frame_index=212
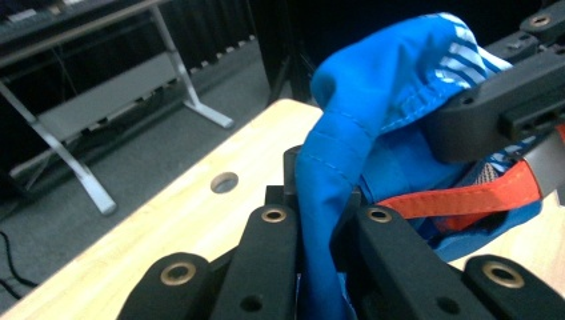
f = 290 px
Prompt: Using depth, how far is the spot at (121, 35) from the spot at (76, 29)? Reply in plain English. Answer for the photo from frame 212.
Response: The distance is about 96 cm.

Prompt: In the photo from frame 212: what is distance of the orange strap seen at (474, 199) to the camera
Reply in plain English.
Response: Close to 10 cm.

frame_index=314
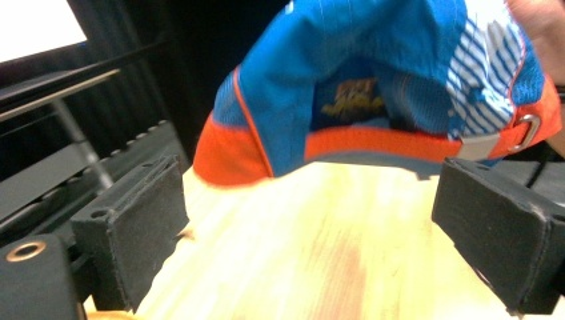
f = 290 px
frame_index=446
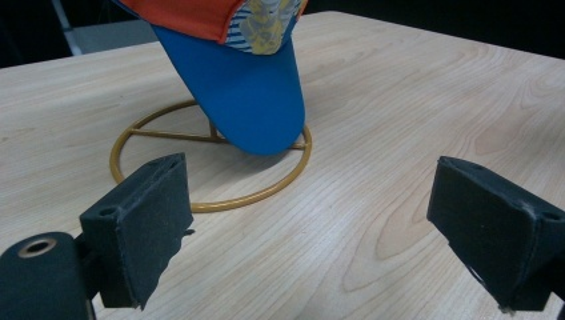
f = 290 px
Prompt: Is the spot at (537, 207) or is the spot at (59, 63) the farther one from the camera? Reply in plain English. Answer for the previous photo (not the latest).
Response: Looks like the spot at (59, 63).

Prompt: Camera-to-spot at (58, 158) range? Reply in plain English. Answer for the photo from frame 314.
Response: Maybe 151 cm.

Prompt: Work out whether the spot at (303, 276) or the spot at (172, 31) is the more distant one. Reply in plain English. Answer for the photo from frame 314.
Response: The spot at (172, 31).

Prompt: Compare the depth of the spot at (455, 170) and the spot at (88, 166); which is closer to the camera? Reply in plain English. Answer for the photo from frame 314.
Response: I'd say the spot at (455, 170).

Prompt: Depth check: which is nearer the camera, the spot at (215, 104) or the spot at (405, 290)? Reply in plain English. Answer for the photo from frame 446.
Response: The spot at (405, 290), I think.

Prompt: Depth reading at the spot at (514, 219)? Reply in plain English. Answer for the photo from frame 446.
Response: It's roughly 6 cm from the lens.

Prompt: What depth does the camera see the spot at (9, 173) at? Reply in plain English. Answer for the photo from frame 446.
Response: Around 21 cm.

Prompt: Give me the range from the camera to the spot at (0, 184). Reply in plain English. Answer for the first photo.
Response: It's 126 cm away.

